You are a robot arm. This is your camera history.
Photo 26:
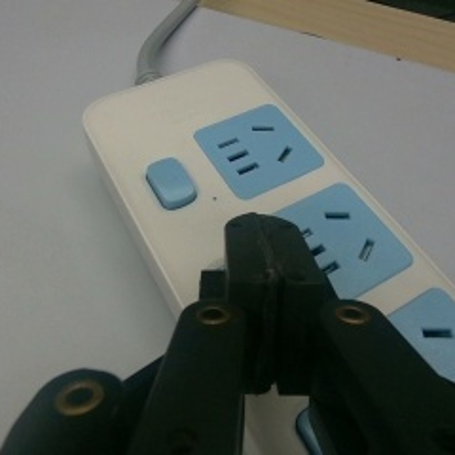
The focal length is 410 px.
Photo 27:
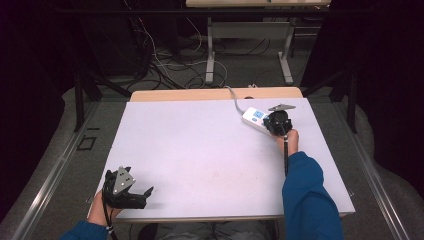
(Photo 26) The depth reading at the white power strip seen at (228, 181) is 13.1 cm.
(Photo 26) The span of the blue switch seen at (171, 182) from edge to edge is 1.2 cm.
